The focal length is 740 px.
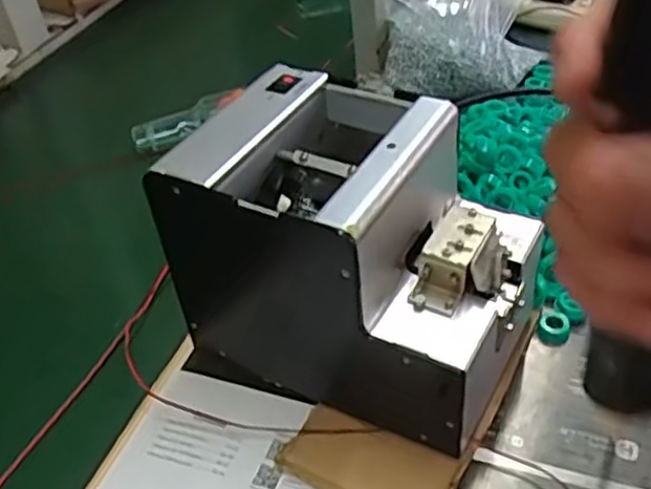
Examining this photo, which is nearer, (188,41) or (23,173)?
(23,173)

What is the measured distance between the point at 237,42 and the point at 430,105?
984 mm

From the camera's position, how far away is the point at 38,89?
898mm

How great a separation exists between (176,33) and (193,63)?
5.7cm

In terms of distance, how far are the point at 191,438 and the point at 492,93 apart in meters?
0.430

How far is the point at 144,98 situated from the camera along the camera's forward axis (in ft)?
4.043

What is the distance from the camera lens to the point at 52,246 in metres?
0.898

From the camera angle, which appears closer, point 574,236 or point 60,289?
point 574,236

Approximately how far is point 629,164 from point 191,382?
341mm

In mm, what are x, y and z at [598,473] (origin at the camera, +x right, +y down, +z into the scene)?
(149, 126, 398)

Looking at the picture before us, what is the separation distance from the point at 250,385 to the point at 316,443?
65 mm

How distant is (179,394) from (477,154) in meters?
0.279

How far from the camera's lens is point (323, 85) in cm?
43.9

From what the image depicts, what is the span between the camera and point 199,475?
413 millimetres

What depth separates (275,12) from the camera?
134.7cm

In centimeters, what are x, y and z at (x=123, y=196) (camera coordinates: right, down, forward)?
(-25.5, -6.0, 94.2)

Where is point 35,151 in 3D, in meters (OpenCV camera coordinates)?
(-0.340, -0.109, 0.879)

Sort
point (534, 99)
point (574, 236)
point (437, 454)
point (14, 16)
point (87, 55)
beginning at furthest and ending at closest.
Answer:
point (87, 55) > point (14, 16) > point (534, 99) > point (437, 454) > point (574, 236)

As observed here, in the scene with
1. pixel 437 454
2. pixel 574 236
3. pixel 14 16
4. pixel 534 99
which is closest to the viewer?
pixel 574 236

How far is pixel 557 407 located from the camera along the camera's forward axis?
0.423 meters

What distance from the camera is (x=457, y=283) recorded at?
1.238 feet

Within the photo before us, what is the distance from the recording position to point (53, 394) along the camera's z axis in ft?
2.966

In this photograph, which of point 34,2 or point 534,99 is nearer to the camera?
point 534,99
